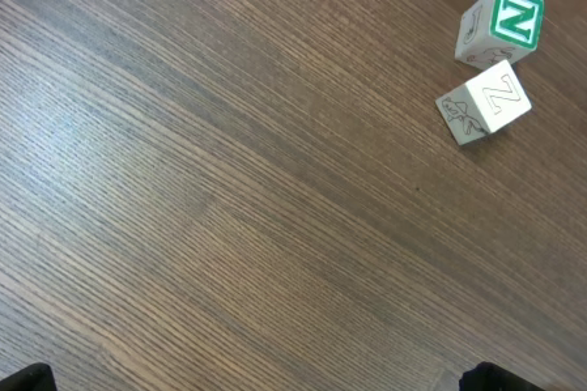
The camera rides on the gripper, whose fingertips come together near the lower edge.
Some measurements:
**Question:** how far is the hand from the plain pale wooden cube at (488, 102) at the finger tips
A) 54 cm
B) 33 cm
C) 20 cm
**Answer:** C

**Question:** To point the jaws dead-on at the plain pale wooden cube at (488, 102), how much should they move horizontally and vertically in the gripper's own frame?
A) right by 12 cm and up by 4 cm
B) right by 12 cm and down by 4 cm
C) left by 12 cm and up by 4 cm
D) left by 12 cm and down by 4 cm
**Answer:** A

